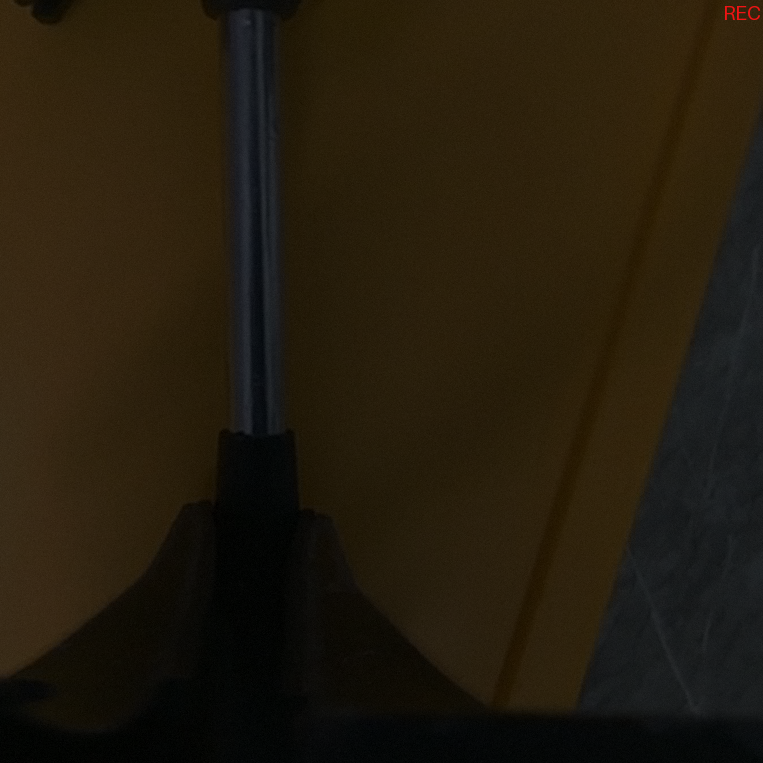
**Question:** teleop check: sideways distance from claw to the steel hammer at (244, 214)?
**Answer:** 3 millimetres left.

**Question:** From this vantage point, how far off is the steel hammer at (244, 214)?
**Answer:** 134 millimetres.

